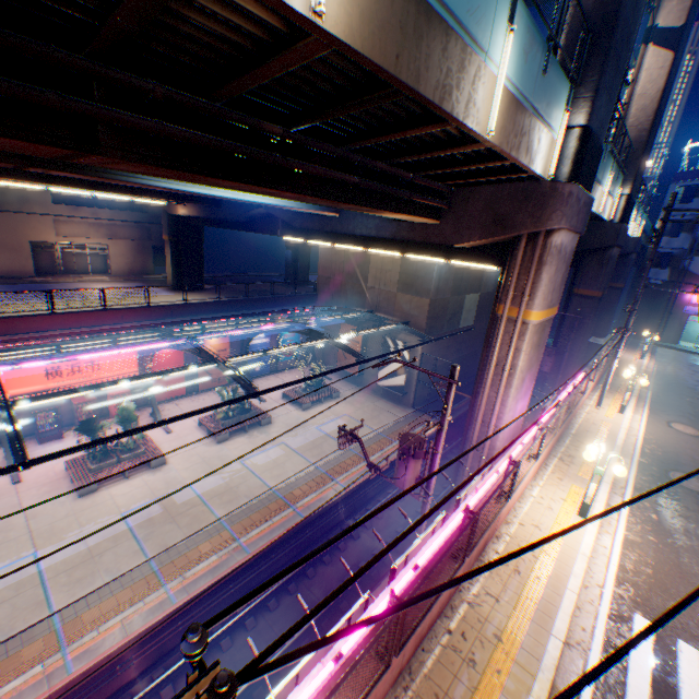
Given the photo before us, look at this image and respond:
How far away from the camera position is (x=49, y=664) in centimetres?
1049

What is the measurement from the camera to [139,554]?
14117 millimetres

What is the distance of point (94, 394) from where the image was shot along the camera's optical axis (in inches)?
852

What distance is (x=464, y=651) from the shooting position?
21.2ft

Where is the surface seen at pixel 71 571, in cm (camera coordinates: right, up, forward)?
(-1048, -838, 1317)

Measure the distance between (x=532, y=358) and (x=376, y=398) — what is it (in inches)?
672

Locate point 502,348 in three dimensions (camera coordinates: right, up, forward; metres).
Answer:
(5.92, 0.02, 13.49)

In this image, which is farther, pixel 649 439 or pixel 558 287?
pixel 649 439

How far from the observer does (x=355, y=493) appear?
771 inches

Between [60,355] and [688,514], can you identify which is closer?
[688,514]

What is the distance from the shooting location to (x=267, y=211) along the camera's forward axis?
2067cm

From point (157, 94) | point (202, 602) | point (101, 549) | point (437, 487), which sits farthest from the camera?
point (437, 487)

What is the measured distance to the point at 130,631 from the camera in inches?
454

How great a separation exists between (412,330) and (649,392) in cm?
1478

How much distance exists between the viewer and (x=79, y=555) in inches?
544

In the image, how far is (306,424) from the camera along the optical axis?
974 inches

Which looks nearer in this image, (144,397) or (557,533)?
(557,533)

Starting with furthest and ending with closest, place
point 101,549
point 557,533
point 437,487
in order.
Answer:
point 437,487 > point 101,549 > point 557,533

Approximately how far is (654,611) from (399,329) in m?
20.1

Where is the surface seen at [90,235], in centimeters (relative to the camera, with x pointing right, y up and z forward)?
(-2700, 1188, 3638)

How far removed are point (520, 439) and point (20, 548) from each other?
1994cm

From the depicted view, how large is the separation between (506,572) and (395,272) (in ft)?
73.4

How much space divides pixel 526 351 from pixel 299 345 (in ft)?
37.5
